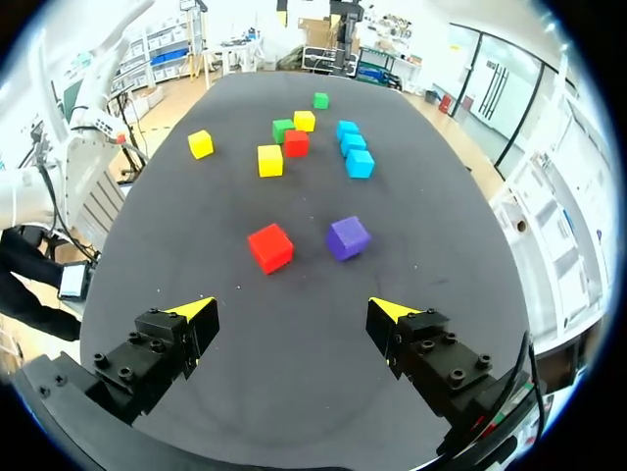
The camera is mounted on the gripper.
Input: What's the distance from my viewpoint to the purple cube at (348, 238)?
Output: 18.6 centimetres or so.
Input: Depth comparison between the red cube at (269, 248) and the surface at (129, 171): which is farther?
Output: The surface at (129, 171), I'd say.
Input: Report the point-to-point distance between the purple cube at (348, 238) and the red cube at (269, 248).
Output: It comes to 7.1 centimetres.
